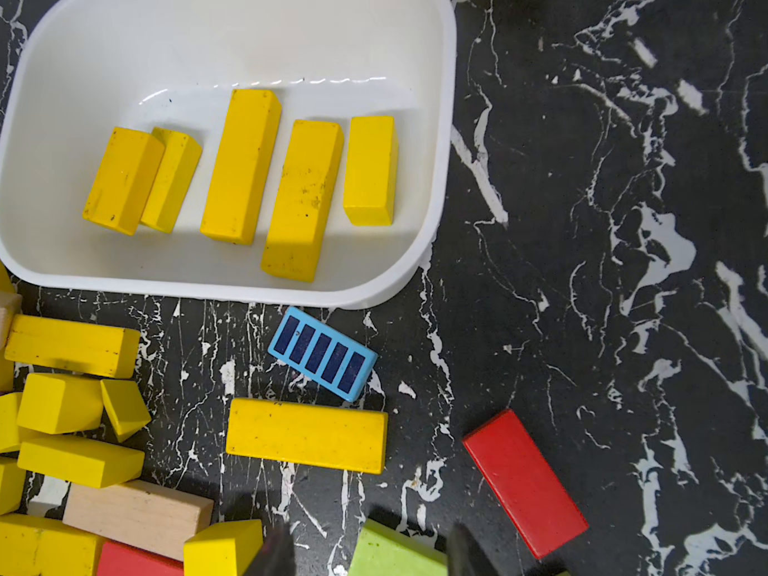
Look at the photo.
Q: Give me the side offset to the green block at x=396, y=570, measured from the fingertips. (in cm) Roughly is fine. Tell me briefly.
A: 1 cm to the right, more or less.
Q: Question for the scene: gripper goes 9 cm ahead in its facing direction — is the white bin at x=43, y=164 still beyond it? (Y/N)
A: Y
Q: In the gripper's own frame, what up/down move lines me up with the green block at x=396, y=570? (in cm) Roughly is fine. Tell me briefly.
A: It's 10 cm down in the gripper's frame.
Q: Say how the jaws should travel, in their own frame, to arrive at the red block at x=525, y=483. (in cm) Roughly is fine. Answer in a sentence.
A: You'd move 7 cm to the right, 6 cm down and 7 cm forward.
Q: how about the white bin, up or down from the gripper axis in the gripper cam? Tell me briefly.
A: I'd say up.
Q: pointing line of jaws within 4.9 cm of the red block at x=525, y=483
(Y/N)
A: N
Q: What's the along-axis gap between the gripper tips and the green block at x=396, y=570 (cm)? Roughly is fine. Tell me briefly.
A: The green block at x=396, y=570 is 6 cm ahead.
